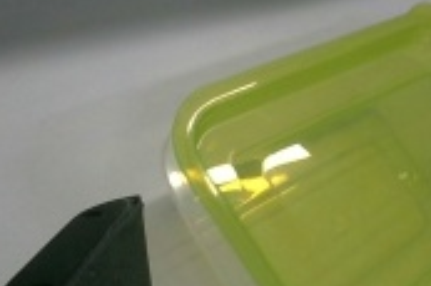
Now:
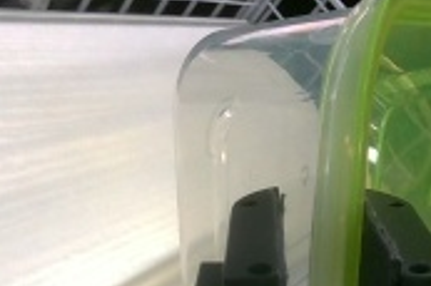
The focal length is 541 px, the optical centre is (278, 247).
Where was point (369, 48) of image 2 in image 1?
moved
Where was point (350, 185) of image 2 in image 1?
moved
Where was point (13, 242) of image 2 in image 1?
out of view
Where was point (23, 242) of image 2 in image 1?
out of view
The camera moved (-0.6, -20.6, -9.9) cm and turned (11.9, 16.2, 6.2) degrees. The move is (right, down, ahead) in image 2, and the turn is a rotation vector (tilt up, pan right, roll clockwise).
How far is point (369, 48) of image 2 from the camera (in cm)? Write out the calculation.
Same point in image 1: it moved, so can't triangulate
Estimated depth ≈ 9.8 cm
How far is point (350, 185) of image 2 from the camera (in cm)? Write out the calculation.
Same point in image 1: it moved, so can't triangulate
Estimated depth ≈ 9.9 cm
